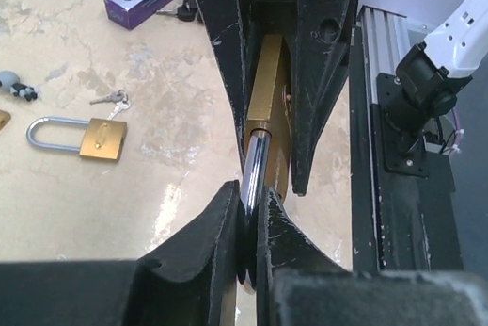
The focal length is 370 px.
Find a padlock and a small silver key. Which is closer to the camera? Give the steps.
Padlock: pixel (102, 142), depth ≈ 45.9 cm
Small silver key: pixel (125, 105), depth ≈ 51.3 cm
Depths: 45.9 < 51.3
Closer to the camera: padlock
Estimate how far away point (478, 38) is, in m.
0.42
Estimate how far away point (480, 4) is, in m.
0.41
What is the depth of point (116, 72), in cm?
54.2
